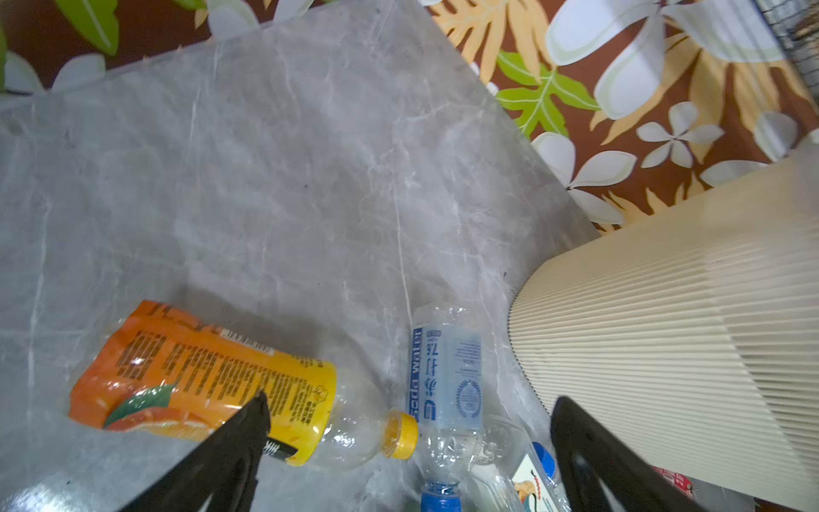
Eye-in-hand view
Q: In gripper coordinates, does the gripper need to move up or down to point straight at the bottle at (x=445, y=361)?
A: It's down.
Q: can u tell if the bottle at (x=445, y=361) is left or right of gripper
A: I'm going with right.
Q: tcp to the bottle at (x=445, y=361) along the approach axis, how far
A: 12.1 cm forward.
